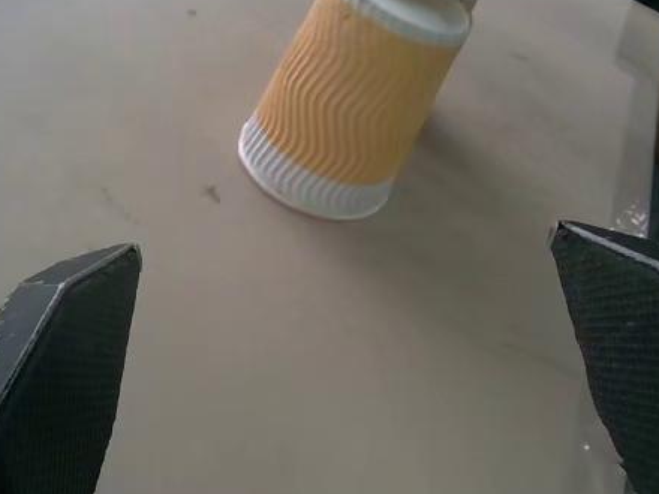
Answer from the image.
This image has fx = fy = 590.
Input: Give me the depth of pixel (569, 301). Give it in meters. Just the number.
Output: 0.10
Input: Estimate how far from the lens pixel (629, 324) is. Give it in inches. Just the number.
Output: 3
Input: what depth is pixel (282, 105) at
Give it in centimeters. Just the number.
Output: 22
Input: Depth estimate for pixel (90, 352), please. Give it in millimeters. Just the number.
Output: 77
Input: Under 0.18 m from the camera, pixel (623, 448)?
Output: yep
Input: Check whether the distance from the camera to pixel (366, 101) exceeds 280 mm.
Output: nope
